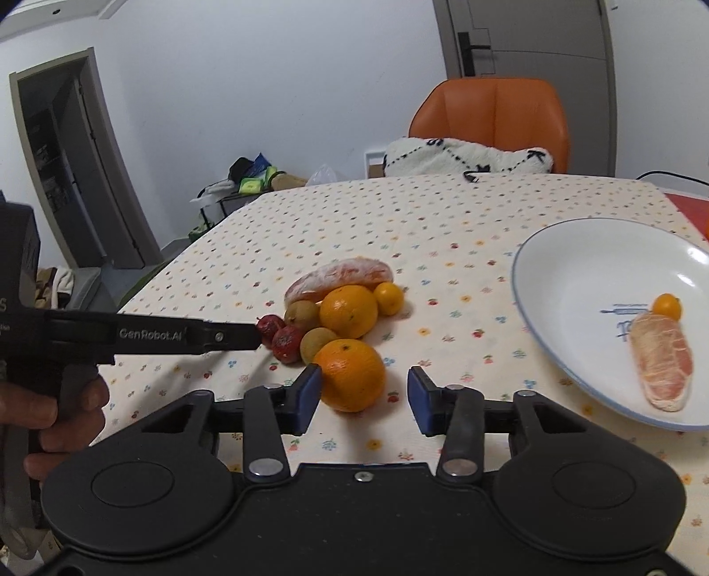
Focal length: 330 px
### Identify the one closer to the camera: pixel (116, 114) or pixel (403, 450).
pixel (403, 450)

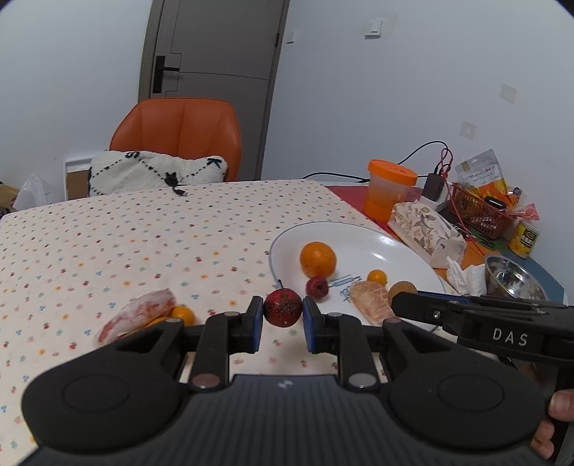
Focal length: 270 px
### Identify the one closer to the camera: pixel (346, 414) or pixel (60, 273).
pixel (346, 414)

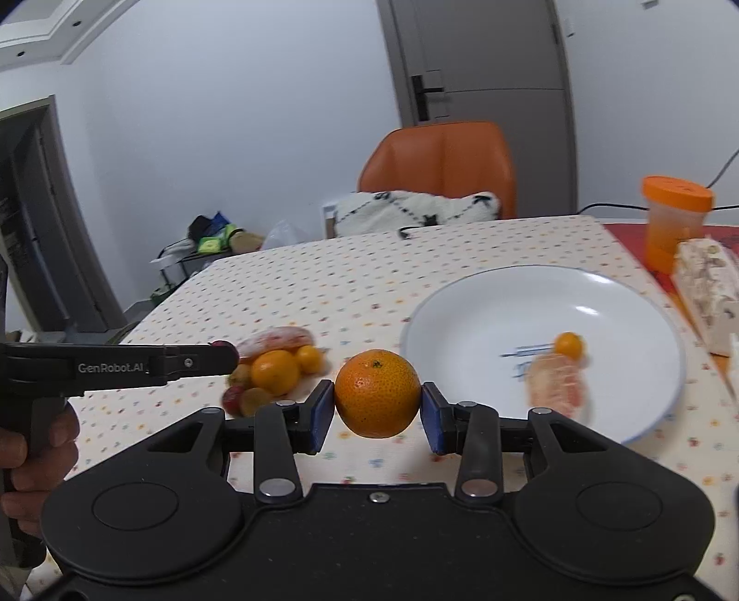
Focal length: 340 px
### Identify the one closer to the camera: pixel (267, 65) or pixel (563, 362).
pixel (563, 362)

